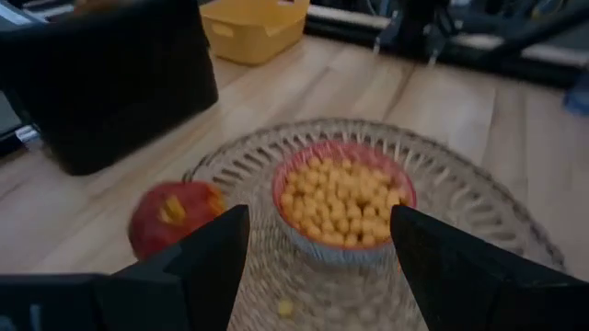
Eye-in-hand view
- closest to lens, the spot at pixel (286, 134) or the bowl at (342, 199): the bowl at (342, 199)
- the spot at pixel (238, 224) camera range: 0.093 m
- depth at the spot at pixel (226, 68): 0.551 m
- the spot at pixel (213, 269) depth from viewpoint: 0.073 m
